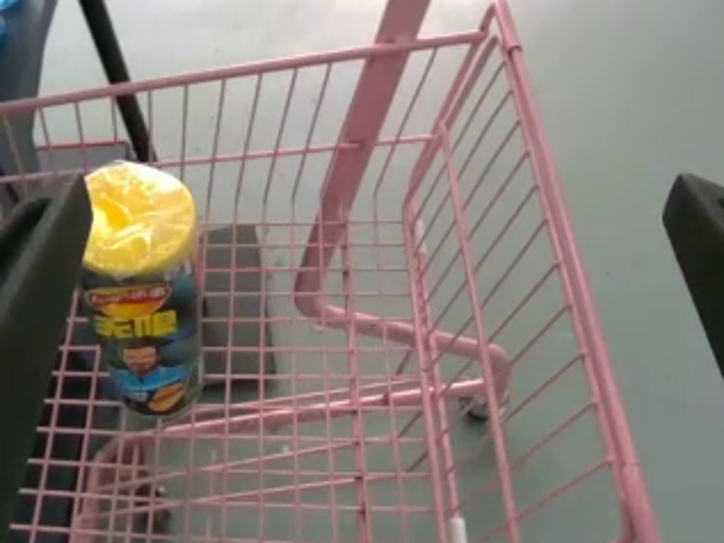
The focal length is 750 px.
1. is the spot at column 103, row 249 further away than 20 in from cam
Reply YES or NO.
NO
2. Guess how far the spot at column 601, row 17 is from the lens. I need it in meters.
1.692 m
